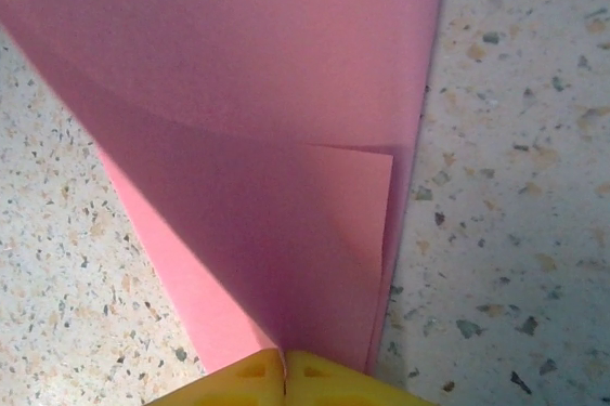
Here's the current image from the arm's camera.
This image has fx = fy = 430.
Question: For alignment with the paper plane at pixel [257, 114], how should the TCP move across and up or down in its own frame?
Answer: 7 mm left; 49 mm up.

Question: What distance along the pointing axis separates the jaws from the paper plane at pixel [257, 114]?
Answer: 34 mm forward.

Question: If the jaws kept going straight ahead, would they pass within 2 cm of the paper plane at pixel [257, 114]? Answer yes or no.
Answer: no

